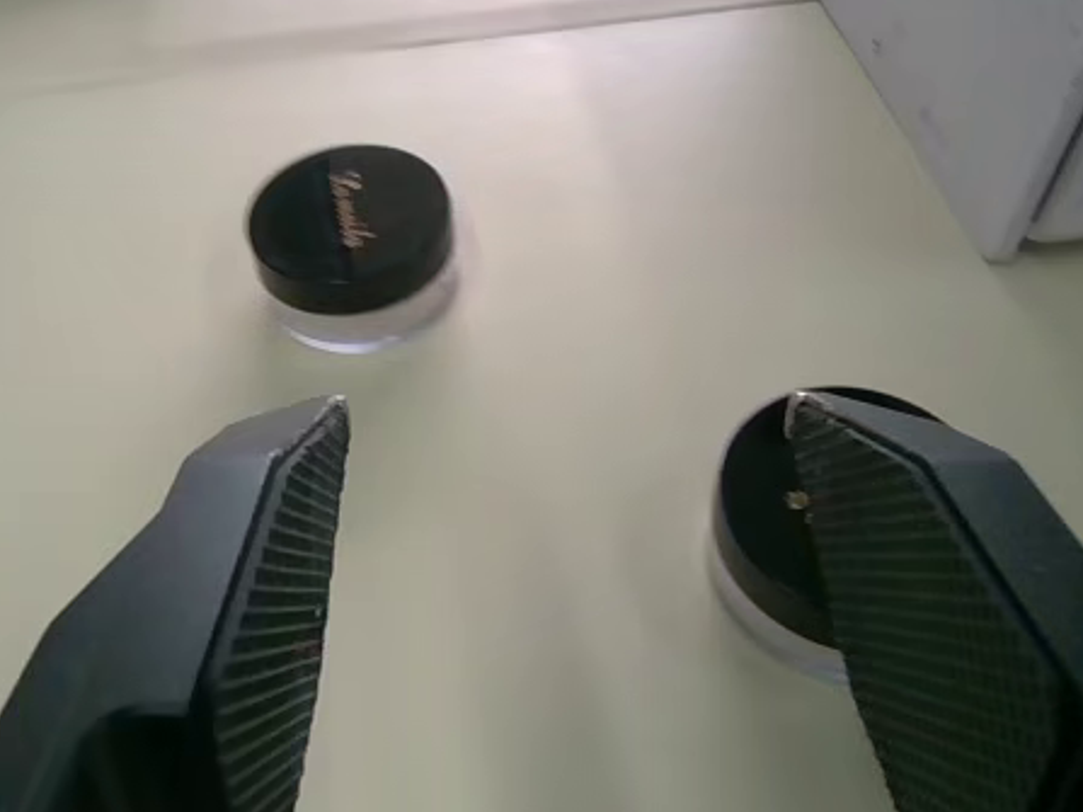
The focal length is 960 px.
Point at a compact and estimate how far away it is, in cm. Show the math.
Pixel: (352, 221)
Endpoints: (260, 279), (451, 215)
Apparent size = sqrt((451 - 260)**2 + (279 - 215)**2) = 201 px
Actual size ~ 4.8 cm
Depth = focal length * actual size / apparent size = 960 * 4.8 / 201 = 22.9 cm
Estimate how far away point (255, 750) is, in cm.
6.3
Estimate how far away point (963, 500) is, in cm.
7.0
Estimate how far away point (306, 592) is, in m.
0.08
